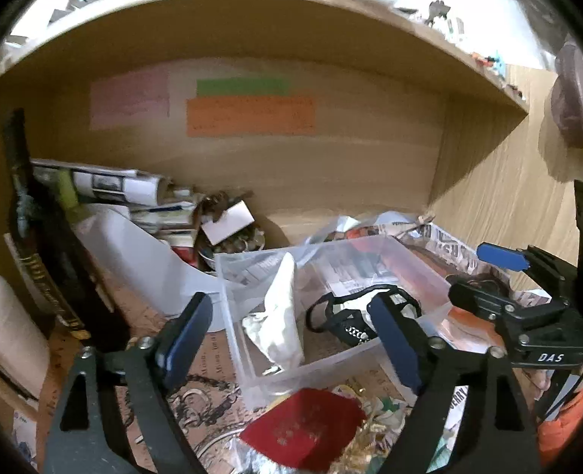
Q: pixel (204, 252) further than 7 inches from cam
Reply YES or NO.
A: YES
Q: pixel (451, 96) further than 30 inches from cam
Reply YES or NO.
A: NO
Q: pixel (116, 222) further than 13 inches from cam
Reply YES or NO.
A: NO
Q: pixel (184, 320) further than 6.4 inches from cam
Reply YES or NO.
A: NO
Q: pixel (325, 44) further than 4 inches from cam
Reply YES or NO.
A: YES
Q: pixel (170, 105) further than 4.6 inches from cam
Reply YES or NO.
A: YES
